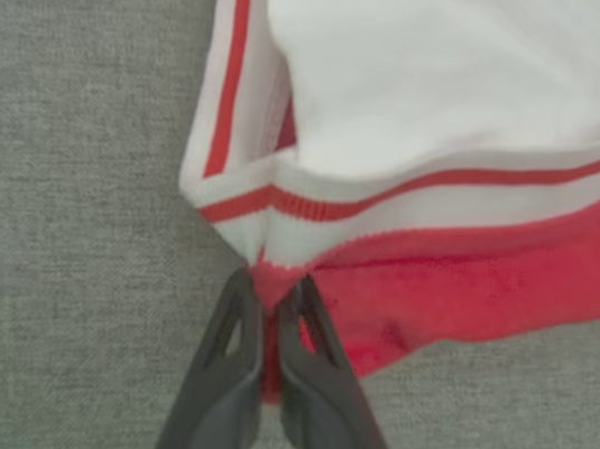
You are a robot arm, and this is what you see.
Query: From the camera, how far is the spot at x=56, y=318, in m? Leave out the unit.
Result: 0.118
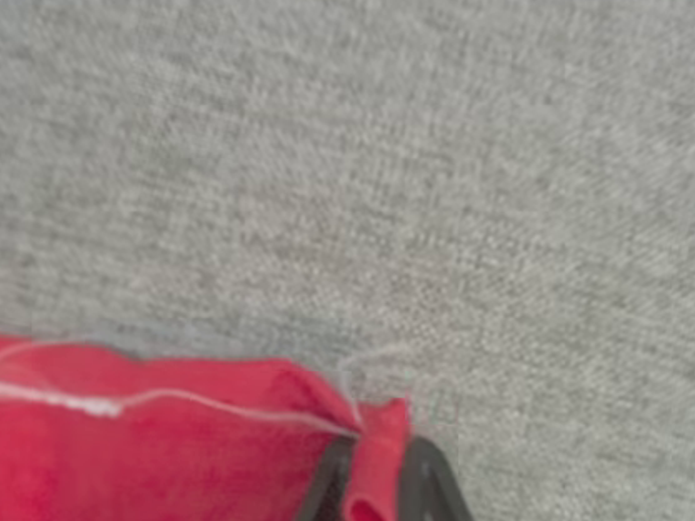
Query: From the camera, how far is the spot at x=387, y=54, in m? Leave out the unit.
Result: 0.105
